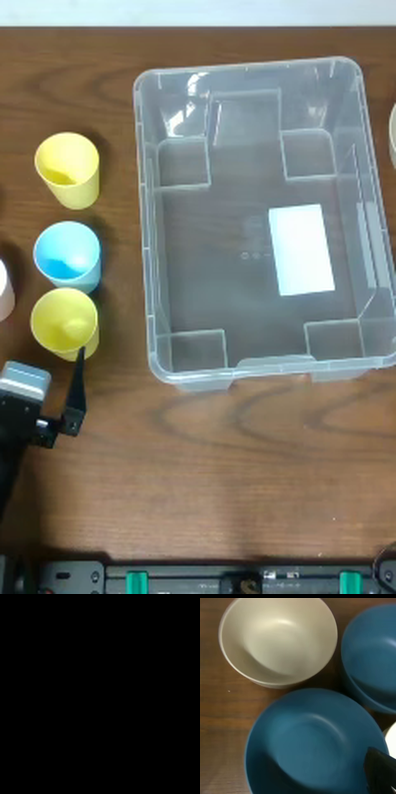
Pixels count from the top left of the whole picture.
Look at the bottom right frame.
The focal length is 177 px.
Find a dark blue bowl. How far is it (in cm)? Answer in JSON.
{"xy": [314, 740], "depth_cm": 26.9}
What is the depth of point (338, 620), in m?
0.330
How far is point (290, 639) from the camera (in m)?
0.317
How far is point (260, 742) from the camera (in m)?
0.241
